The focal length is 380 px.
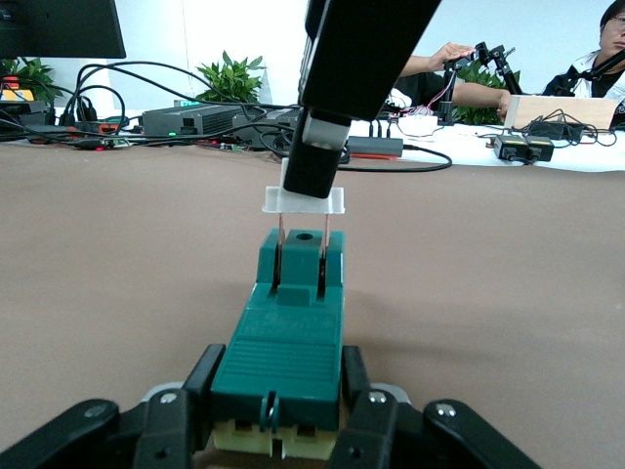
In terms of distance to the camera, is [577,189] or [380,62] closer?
[380,62]

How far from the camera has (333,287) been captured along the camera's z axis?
0.589ft

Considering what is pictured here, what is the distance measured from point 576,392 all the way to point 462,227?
0.652 feet

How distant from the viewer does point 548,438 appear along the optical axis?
144mm

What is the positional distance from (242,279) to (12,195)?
320mm

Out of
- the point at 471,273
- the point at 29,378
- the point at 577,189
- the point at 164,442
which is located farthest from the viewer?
the point at 577,189

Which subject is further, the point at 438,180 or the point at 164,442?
the point at 438,180

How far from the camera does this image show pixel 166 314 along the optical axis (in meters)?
0.212

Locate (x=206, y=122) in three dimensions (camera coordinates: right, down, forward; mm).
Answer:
(-202, -216, 701)

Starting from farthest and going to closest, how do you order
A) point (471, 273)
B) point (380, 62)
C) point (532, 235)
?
point (532, 235) → point (471, 273) → point (380, 62)

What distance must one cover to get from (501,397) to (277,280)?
0.370ft

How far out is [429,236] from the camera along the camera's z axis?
323 mm

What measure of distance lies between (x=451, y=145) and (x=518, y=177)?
0.313 metres

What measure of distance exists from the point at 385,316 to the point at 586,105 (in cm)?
116.0

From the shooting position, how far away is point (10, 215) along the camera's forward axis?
34.4cm

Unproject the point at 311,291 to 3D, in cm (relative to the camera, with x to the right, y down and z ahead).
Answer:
(-0.2, 2.4, 17.4)

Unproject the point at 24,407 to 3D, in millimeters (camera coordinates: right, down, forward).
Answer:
(-116, 68, 151)

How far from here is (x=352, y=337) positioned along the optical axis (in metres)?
0.197

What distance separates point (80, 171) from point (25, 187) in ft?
0.255

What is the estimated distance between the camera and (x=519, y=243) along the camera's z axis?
314 millimetres

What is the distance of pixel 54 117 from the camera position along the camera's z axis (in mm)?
799

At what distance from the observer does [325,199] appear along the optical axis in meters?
0.181
